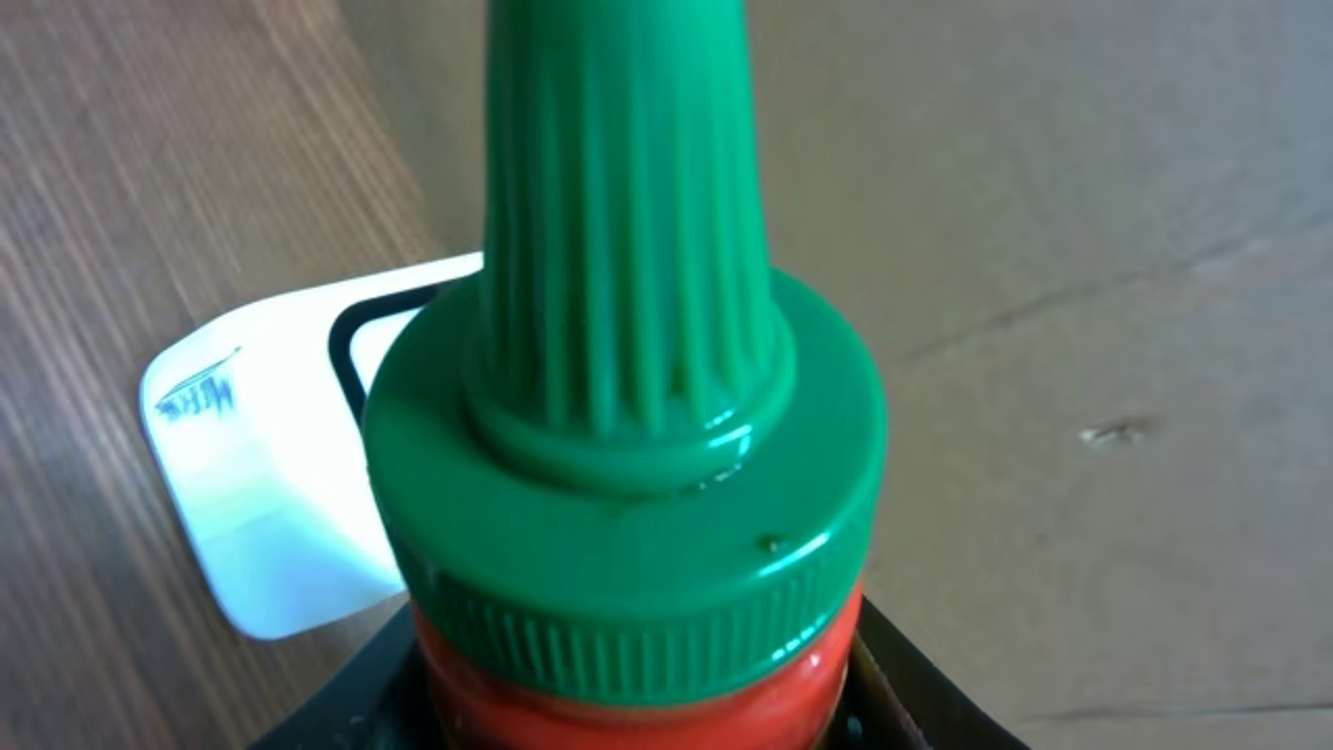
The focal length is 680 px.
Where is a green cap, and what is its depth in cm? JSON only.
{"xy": [627, 426], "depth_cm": 5.8}
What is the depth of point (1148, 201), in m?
0.193
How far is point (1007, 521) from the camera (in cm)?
23.4
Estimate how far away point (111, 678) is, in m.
0.177
